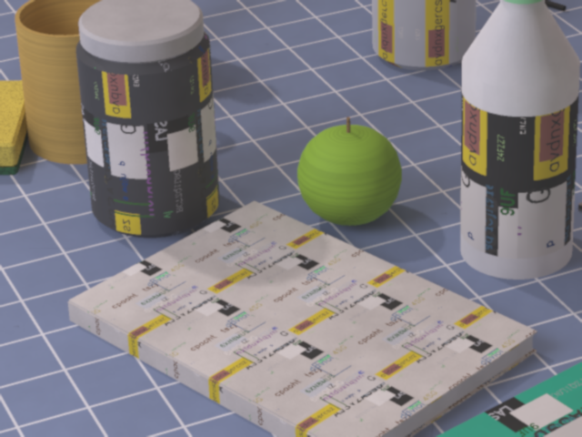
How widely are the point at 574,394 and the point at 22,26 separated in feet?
1.549

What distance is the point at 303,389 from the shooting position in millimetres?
1100

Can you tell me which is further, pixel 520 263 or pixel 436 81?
pixel 436 81

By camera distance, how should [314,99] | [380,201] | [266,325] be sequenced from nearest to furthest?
[266,325], [380,201], [314,99]

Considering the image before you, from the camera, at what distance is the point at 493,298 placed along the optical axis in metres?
1.199

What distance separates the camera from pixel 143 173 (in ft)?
4.083

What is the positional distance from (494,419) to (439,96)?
0.413m

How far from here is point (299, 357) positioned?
3.698ft

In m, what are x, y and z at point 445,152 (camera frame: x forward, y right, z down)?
(1.360, 0.105, -0.045)

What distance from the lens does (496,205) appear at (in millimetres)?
1195

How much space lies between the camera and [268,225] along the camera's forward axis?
1.256 meters

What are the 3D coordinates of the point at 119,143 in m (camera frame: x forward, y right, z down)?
(1.237, -0.107, -0.047)

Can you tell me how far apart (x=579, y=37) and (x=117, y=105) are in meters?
0.438

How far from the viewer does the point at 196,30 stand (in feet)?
4.016

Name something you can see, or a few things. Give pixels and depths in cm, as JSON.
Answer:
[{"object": "jar", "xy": [148, 116], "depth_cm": 122.4}]

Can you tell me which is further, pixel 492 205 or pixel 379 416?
pixel 492 205

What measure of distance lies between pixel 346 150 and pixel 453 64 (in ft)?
0.825

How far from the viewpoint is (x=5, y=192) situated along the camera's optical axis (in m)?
1.333
